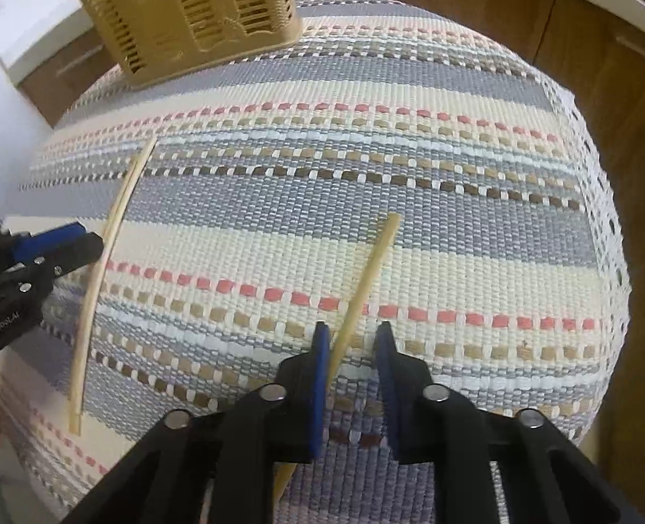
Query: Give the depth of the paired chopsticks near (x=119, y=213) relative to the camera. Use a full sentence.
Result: Measured from the camera, the paired chopsticks near (x=119, y=213) is 18.6 cm away.
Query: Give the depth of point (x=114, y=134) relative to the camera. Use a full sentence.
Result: Measured from the camera, point (x=114, y=134) is 23.0 cm away.
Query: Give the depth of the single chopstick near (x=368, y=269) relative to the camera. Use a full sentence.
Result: Measured from the camera, the single chopstick near (x=368, y=269) is 14.6 cm away.
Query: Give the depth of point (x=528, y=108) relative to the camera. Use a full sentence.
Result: Measured from the camera, point (x=528, y=108) is 16.9 cm away.
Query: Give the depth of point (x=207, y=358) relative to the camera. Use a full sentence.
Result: Measured from the camera, point (x=207, y=358) is 14.2 cm away.
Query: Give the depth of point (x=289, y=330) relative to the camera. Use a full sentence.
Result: Measured from the camera, point (x=289, y=330) is 14.1 cm away.
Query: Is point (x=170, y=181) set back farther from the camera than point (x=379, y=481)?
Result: yes
